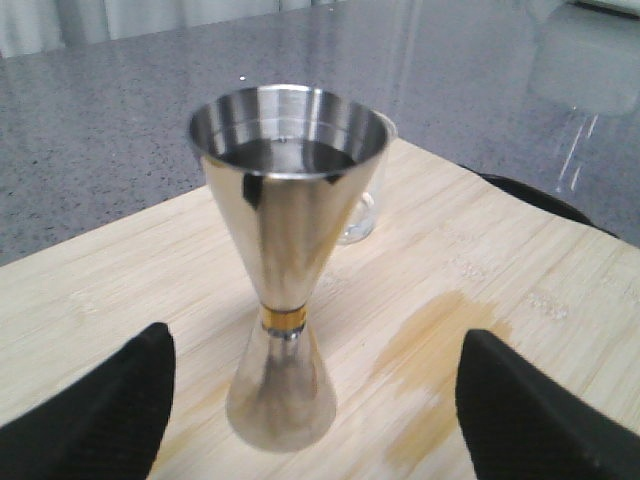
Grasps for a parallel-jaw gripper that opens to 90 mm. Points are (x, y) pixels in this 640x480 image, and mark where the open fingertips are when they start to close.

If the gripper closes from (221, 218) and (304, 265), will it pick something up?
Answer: No

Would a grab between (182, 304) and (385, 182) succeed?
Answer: Yes

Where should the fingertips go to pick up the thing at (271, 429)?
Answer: [[154, 216], [413, 228]]

